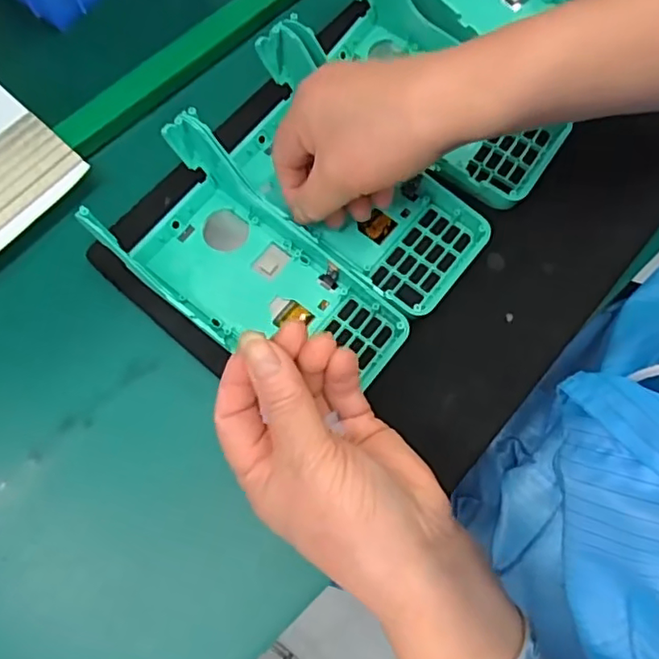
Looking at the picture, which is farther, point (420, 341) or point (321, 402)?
point (420, 341)

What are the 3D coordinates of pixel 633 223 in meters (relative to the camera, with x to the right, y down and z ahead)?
(0.183, -0.064, 0.353)

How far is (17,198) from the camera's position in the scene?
34.8 cm

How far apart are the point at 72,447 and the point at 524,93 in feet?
0.982

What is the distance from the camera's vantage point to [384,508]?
230mm

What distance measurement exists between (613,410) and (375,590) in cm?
11.5

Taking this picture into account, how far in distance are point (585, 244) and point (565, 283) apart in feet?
0.088

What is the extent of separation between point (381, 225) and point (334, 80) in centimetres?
9.5

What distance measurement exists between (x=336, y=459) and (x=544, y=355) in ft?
0.527

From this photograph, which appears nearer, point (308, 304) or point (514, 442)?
point (308, 304)

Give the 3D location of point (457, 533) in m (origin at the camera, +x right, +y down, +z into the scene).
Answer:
(0.054, 0.086, 0.247)

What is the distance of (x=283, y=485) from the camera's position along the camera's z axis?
238 mm

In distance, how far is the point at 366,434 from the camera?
26.8cm

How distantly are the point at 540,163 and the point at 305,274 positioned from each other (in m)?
0.158

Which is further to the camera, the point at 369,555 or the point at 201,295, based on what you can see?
the point at 201,295

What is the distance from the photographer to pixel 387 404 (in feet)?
1.069

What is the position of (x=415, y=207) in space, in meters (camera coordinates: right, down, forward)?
(0.051, -0.073, 0.352)

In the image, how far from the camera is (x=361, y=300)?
13.27 inches

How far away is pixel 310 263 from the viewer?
0.340 meters

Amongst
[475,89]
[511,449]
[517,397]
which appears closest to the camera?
[475,89]

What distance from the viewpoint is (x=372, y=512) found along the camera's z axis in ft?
0.746

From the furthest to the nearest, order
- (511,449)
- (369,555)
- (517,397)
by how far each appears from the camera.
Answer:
(511,449)
(517,397)
(369,555)

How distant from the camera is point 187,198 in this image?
0.350 m
